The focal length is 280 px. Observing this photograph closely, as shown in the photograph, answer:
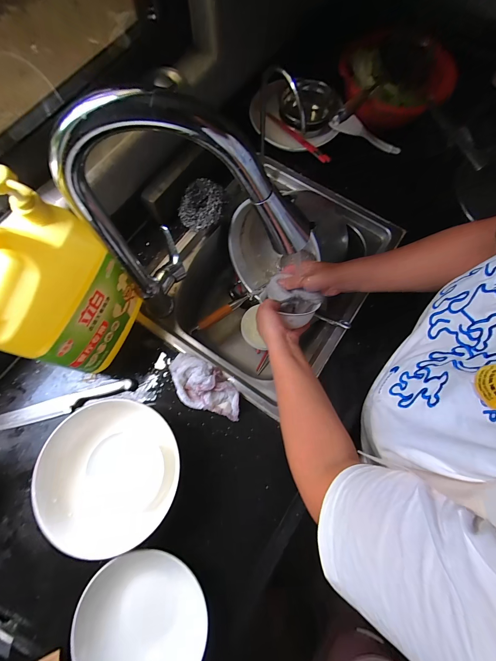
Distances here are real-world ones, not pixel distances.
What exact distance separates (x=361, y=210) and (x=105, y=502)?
0.732 meters

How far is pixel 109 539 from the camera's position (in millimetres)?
379

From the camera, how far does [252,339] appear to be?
2.254 ft

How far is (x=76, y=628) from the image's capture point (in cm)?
36.8

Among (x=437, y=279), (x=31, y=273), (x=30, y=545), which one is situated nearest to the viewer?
(x=31, y=273)

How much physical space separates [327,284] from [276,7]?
835 mm

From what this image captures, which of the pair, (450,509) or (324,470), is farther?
(324,470)

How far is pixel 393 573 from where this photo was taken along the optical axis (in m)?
0.178

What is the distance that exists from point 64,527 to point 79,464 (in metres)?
0.079

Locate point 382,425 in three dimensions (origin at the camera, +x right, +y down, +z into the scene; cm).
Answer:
(12.6, 8.9, 26.5)

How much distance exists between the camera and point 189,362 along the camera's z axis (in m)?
0.503

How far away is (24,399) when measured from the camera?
1.686 ft

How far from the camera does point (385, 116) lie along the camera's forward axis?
61.9cm

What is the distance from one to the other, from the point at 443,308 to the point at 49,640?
2.247 ft

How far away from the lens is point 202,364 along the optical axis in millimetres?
506

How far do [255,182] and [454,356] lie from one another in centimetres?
24.9

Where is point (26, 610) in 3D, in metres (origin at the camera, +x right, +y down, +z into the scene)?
(-0.328, 0.416, 0.419)

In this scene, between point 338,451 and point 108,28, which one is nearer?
point 338,451

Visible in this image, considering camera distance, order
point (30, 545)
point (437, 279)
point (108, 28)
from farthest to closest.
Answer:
point (108, 28)
point (30, 545)
point (437, 279)

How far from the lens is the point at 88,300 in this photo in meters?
0.396

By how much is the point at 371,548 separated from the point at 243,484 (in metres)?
0.311

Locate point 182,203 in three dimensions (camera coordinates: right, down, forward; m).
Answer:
(-0.136, -0.266, 0.591)

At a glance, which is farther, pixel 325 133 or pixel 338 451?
pixel 325 133
